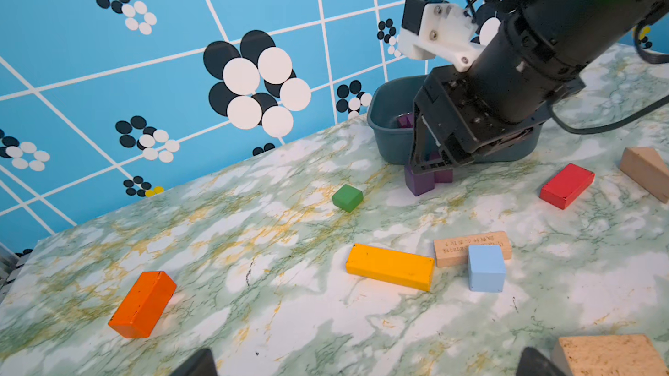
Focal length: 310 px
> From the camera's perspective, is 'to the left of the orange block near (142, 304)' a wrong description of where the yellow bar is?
yes
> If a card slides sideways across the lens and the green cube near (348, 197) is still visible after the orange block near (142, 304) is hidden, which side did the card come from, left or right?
left
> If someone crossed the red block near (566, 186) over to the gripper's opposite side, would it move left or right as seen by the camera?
left
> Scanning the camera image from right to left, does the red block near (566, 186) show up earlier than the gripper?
yes
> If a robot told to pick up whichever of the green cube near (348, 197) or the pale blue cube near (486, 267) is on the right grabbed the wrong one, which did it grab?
the green cube
